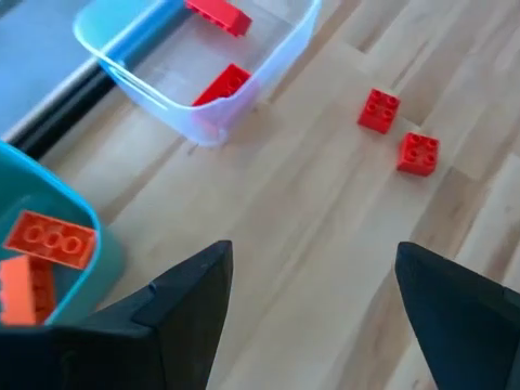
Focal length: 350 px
the orange block located at [50, 238] z distance from camera = 286 mm
the orange brick located at [23, 274] distance along gripper axis = 129 mm
pre-approach fingertip alignment for the orange brick located at [23, 274] = Left by 212 mm / down by 88 mm
sideways move to the orange block located at [50, 238] = Left by 207 mm
